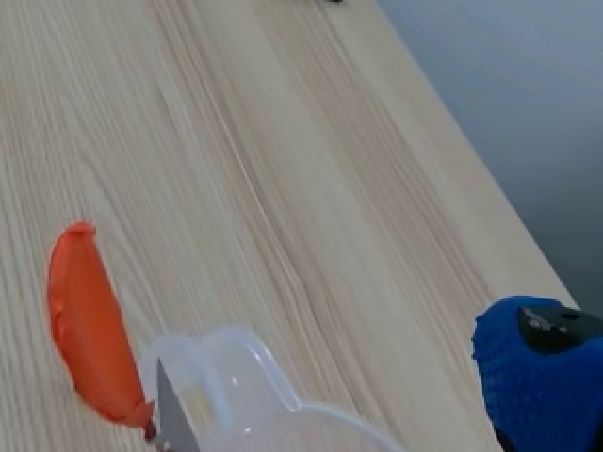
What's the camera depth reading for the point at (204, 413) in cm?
approximately 21.5 cm
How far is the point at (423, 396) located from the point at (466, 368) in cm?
approximately 4.3 cm
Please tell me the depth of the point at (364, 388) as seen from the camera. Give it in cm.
approximately 36.5 cm
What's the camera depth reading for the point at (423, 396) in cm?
approximately 38.2 cm
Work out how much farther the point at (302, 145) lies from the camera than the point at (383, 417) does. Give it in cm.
approximately 11.7 cm
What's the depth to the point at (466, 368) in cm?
approximately 41.2 cm
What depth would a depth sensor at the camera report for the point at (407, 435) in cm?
approximately 35.8 cm
